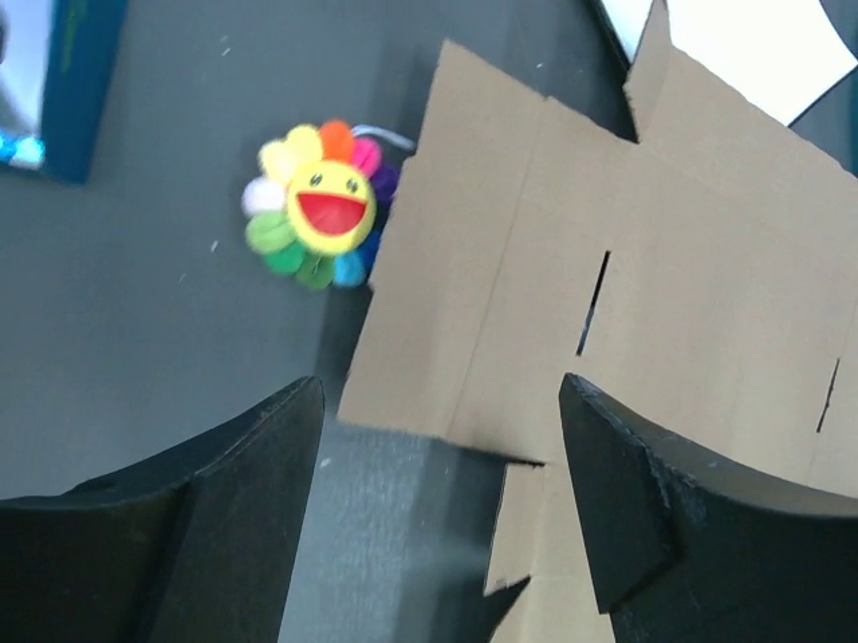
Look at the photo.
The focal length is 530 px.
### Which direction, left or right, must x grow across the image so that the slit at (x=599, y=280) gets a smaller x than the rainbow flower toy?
left

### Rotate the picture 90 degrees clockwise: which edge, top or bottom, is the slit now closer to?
bottom

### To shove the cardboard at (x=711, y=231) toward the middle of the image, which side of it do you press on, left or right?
right

